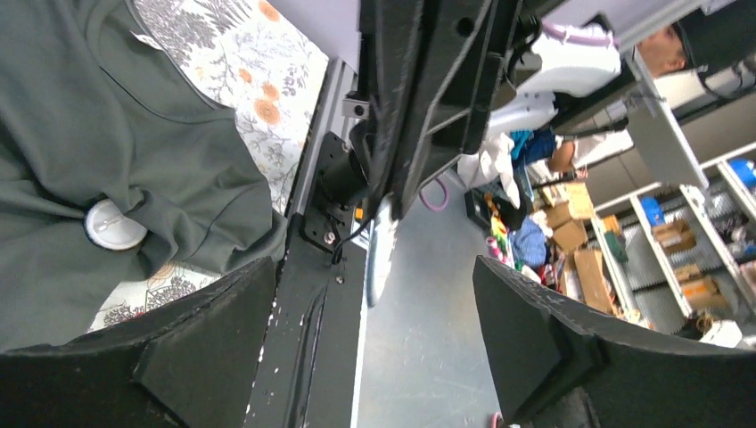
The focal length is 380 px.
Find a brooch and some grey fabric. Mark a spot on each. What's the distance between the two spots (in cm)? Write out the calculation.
Brooch: at (111, 223), depth ≈ 29.8 cm
Grey fabric: at (89, 116), depth ≈ 31.4 cm
Offset in the image plane ≈ 9.4 cm
Depth offset = 31.4 - 29.8 = 1.6 cm
Distance = √(offset in the image plane² + depth offset²) = √(9.4² + 1.6²) = 9.5 cm
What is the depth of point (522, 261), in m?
1.33
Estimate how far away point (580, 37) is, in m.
0.38
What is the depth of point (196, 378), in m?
0.09
